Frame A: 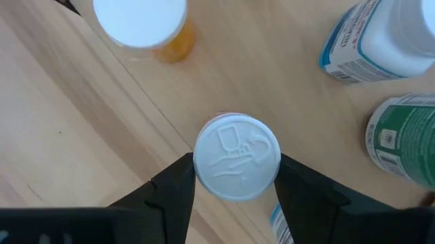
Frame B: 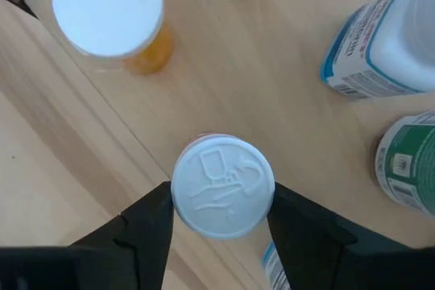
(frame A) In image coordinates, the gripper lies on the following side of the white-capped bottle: left.
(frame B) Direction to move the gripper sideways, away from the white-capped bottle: left.
